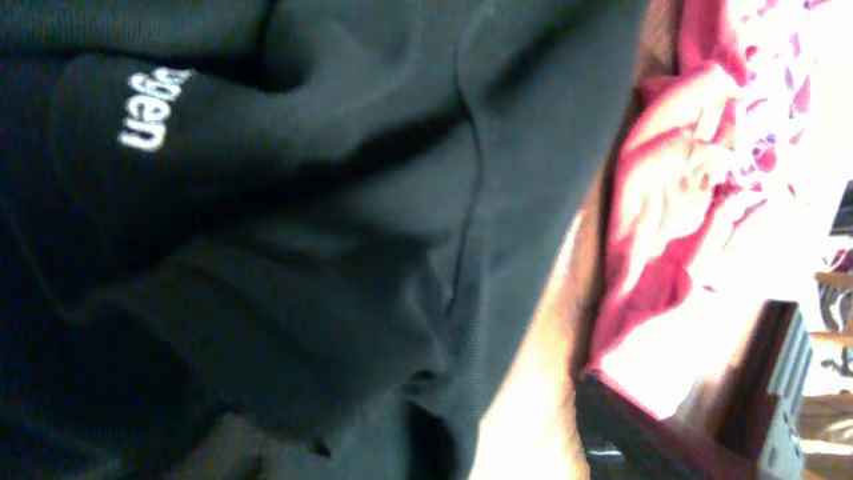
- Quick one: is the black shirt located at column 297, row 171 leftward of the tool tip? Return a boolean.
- True
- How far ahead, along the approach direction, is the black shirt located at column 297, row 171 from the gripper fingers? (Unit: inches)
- 1.3 inches from the fingertips.
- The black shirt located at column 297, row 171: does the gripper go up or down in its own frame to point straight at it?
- Move up.
